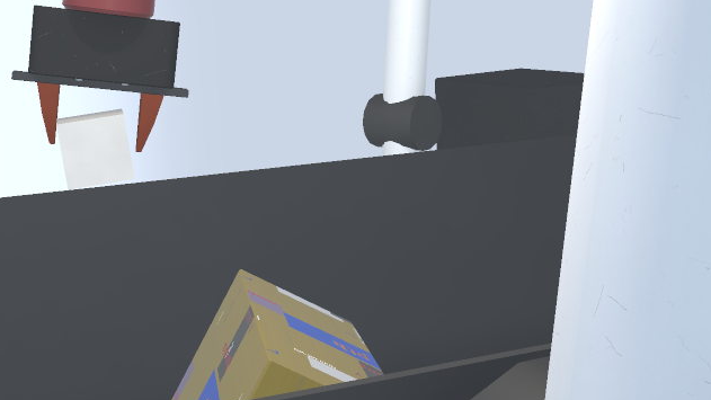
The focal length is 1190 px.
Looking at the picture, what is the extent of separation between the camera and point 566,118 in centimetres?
292.9

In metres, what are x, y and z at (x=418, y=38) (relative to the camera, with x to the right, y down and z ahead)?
(0.063, -0.162, 1.190)

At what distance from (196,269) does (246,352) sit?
0.627 feet

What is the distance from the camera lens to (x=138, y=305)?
0.76 meters

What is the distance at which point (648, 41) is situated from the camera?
0.29 m

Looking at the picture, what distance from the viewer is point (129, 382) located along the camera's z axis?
766mm

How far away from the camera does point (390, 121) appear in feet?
3.91

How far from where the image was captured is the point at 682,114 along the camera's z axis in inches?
11.35

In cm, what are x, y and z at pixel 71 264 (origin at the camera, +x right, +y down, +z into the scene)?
(-17.6, 4.0, 73.8)

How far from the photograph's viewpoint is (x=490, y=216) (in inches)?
33.57

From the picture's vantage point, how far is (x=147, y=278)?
2.491ft

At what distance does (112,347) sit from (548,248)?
1.068 feet
